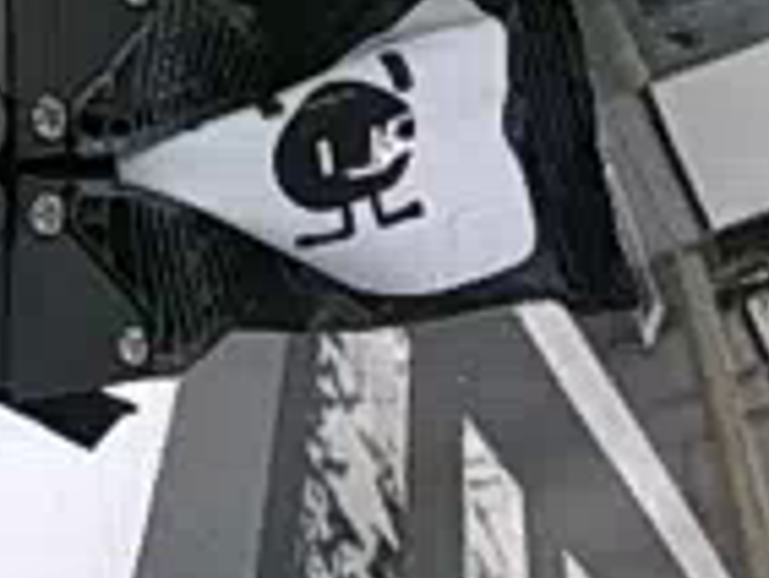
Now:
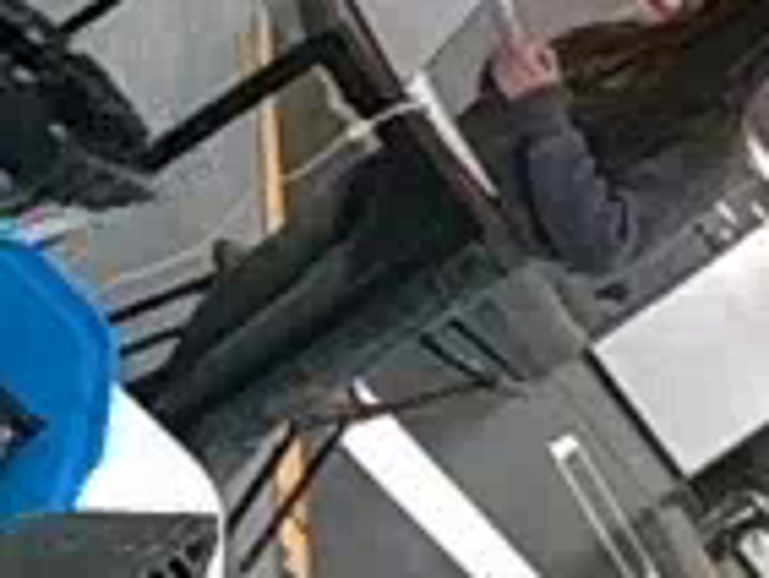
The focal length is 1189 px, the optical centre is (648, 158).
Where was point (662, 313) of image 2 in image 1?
[727, 70]
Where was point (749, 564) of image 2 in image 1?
[752, 322]
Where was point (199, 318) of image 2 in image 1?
out of view
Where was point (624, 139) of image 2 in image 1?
out of view
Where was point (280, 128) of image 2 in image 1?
out of view
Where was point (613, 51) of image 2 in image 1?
out of view
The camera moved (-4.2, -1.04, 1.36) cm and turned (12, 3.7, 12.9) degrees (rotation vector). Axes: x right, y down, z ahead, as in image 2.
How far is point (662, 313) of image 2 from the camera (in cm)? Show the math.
Match in image 1: (727, 70)
Lens distortion: small
Without the rotation = (727, 70) rotated by (-12, -3.7, -12.9) degrees = (657, 311)
Parallax in x = 657 − 662 = -5 px, too small to triangulate
Estimated depth ≈ 872.5 cm
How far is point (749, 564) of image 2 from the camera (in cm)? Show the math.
Match in image 1: (752, 322)
Lens distortion: small
Without the rotation = (752, 322) rotated by (-12, -3.7, -12.9) degrees = (743, 563)
Parallax in x = 743 − 749 = -6 px, too small to triangulate
Estimated depth ≈ 807.9 cm
